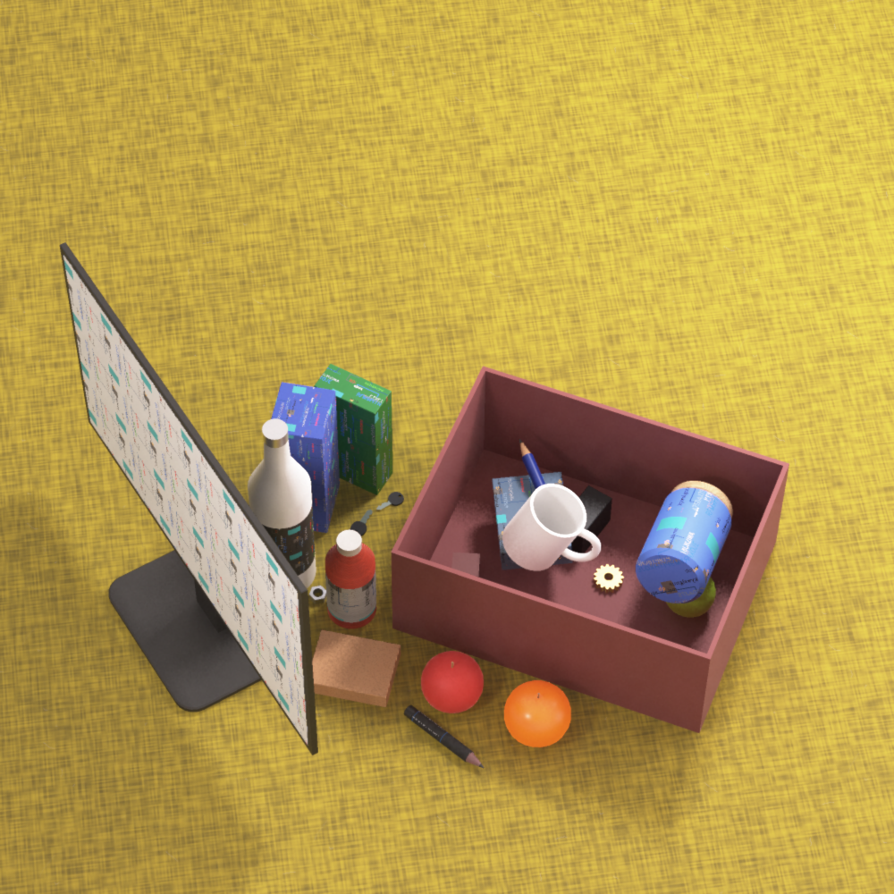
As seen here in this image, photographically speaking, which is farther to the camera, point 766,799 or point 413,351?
point 413,351

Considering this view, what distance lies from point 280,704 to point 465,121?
104.3cm

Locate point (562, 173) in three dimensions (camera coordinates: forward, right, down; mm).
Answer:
(4006, 160, -379)

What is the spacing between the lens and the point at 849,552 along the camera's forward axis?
3.640 meters

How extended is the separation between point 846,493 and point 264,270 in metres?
0.841

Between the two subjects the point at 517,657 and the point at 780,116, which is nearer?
the point at 517,657

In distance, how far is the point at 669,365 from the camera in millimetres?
3812

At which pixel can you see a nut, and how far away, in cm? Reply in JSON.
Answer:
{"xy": [317, 590], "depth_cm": 359.7}

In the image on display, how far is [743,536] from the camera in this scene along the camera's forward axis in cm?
365.0

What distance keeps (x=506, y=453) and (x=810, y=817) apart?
2.068 ft

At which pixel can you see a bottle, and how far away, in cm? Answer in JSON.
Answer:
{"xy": [284, 501], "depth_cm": 344.1}

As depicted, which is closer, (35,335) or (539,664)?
(539,664)

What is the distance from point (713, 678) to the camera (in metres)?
3.448

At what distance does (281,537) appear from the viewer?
349.3cm

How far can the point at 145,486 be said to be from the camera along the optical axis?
11.515 ft

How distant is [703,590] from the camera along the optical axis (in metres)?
3.471

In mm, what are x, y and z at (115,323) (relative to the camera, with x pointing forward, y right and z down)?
(3285, -377, -141)

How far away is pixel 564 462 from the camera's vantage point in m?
3.682

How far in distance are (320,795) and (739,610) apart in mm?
551
